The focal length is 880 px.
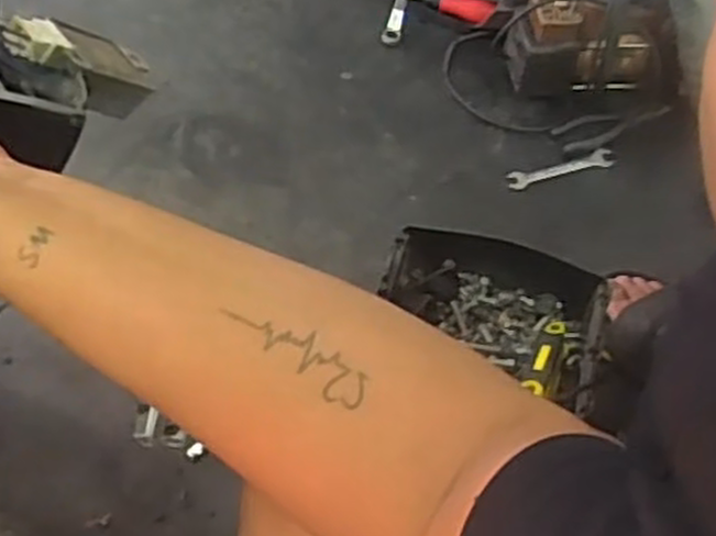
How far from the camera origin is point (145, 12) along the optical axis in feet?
4.178

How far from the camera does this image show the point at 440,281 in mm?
923

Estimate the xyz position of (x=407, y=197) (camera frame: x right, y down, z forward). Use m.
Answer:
(0.063, -0.090, 1.119)

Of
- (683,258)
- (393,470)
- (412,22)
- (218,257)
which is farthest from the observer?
(412,22)

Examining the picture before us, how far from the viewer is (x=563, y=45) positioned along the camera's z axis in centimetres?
114.0

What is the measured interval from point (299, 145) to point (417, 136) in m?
0.157

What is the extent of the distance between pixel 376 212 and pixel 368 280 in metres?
0.100

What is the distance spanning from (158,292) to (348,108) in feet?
2.822

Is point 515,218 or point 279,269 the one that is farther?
point 515,218

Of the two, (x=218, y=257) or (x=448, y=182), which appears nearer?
(x=218, y=257)

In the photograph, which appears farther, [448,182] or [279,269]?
[448,182]

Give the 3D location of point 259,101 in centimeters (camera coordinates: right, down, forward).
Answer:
(-13.3, -22.4, 119.2)

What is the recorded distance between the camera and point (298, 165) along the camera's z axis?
113.7cm

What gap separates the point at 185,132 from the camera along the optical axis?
1.154 m

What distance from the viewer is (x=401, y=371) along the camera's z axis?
1.177 feet

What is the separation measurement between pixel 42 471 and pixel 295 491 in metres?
0.673

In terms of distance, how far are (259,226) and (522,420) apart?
74.1cm

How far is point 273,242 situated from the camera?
1.064 metres

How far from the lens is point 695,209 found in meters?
1.107

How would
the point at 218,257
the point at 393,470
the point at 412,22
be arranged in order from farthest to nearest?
1. the point at 412,22
2. the point at 218,257
3. the point at 393,470

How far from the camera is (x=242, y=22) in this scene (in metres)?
1.281

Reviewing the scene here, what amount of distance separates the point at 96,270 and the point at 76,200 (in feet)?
0.118

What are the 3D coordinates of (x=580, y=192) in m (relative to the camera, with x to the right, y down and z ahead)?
(0.288, -0.098, 1.132)
